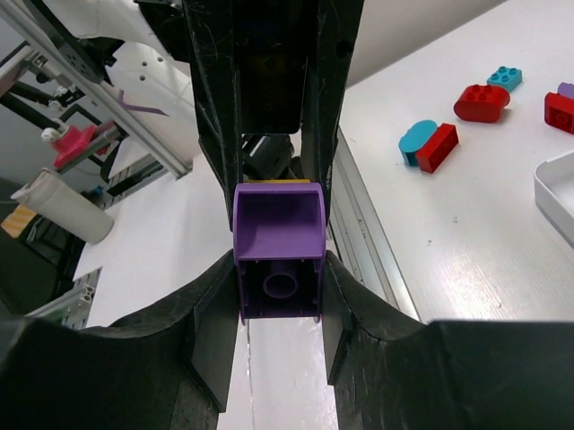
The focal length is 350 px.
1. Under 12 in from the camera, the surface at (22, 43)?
no
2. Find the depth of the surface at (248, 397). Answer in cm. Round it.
Around 42 cm.
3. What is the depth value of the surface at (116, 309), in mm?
Roughly 644 mm.
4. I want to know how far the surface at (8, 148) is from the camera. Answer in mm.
Estimated at 2235 mm.
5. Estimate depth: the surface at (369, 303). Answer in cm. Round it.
About 9 cm from the camera.
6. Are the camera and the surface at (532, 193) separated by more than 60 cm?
no
